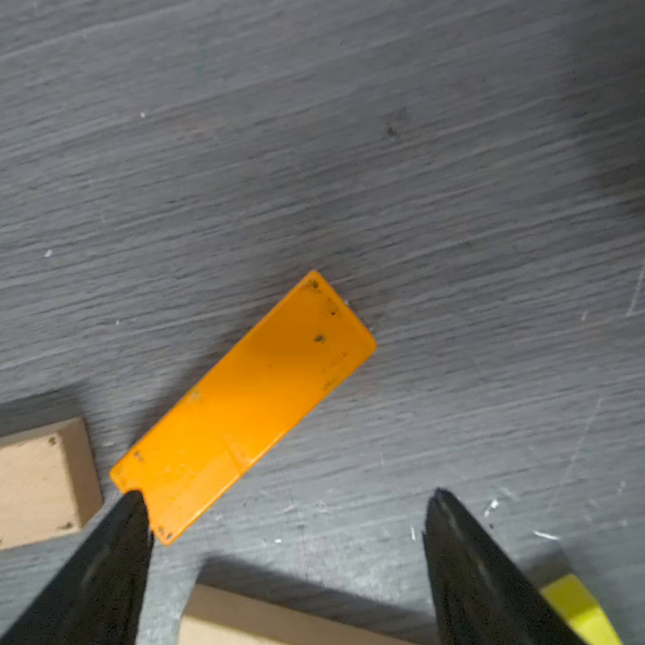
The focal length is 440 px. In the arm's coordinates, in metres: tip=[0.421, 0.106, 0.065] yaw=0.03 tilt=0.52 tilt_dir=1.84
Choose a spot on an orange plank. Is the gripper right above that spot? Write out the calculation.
Orange plank: at (312, 341)
Going straight down, the gripper lands at: (322, 431)
Offset right in the picture ≈ -0.001 m
Offset up in the picture ≈ 0.029 m
Picture right, in the arm's axes = (cos(yaw), sin(yaw)) = (cos(0.03), sin(0.03)) = (1.000, 0.030)
Picture up, in the arm's axes = (-sin(yaw), cos(yaw)) = (-0.030, 1.000)
Move = offset right × picture right + offset up × picture up = -0.001 × (1.000, 0.030) + 0.029 × (-0.030, 1.000) = (-0.002, 0.029) m
Goal = tip + move = (0.421, 0.106) + (-0.002, 0.029) = (0.419, 0.135) m
Distance to move = √((-0.002)² + 0.029²) = 0.029 m
Lined up (within 0.02 m)? 0.029 ≥ 0.02, so no
